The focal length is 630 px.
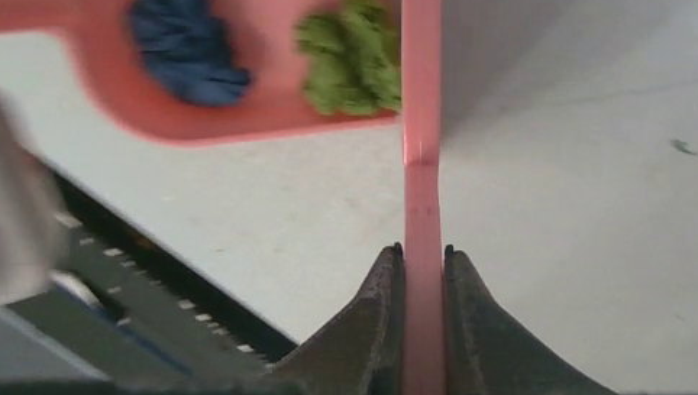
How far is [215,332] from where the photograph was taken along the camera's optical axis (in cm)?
41.6

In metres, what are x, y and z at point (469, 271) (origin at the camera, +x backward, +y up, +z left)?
(-0.123, -0.015, -0.024)

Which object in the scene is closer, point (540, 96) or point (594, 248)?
point (540, 96)

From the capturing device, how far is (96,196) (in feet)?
1.258

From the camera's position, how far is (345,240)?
34.1 centimetres

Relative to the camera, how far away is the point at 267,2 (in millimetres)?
267

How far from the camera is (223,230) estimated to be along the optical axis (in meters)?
0.366

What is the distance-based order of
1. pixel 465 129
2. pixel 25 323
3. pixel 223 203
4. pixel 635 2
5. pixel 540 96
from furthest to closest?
1. pixel 25 323
2. pixel 223 203
3. pixel 465 129
4. pixel 540 96
5. pixel 635 2

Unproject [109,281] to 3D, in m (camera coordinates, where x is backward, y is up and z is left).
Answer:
(-0.419, -0.053, 0.150)

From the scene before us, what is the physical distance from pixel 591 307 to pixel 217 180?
0.209m

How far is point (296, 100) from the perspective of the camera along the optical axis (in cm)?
28.3

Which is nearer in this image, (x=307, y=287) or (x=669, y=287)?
(x=669, y=287)

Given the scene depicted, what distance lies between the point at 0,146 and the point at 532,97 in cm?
20.0

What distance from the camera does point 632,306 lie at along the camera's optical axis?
0.304 metres

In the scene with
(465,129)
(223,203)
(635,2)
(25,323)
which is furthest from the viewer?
(25,323)

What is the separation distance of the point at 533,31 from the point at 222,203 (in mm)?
193

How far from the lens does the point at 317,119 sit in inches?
11.03

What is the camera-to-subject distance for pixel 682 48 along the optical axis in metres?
0.229

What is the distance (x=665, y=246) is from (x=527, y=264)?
0.067m

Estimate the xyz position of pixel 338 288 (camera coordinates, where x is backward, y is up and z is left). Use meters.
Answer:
(-0.363, -0.052, 0.005)

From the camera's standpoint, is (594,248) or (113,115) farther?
(594,248)

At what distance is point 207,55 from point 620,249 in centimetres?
20.8

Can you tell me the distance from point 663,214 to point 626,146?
0.040 metres
